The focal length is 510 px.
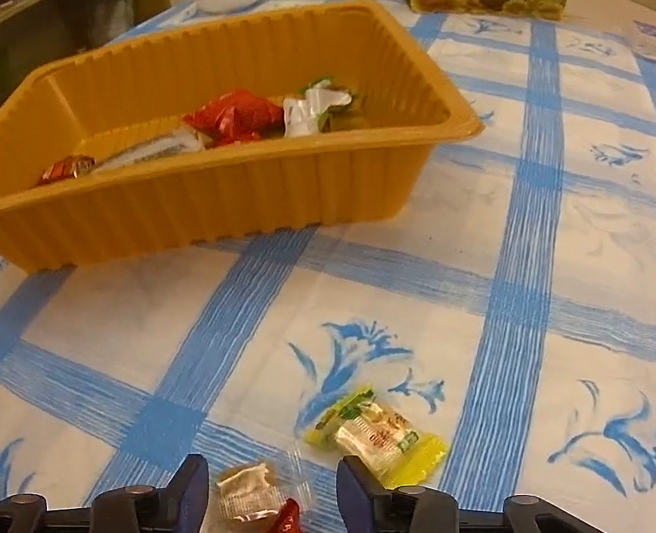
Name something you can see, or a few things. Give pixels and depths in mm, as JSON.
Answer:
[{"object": "tray", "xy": [202, 197], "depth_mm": 230}]

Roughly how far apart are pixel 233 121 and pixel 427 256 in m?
0.147

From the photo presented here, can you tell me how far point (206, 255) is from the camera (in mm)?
255

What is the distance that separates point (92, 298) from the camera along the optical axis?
0.791 ft

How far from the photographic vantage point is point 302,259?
0.815ft

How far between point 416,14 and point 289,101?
28.8 cm

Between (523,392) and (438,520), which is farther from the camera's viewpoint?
(523,392)

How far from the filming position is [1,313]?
240mm

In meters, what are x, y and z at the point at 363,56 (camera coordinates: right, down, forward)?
(0.028, -0.150, 0.347)

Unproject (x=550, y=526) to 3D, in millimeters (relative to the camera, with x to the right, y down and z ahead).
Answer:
(40, 43, 75)

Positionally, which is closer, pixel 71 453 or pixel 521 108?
pixel 71 453

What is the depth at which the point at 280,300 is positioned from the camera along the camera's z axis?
23.0 cm

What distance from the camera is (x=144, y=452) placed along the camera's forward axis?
179mm

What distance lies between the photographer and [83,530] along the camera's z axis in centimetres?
7.1

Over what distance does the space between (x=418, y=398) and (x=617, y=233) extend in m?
0.156

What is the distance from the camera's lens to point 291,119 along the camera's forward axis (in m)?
0.305

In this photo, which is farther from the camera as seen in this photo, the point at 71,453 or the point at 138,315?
the point at 138,315

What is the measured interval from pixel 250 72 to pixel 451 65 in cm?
16.9
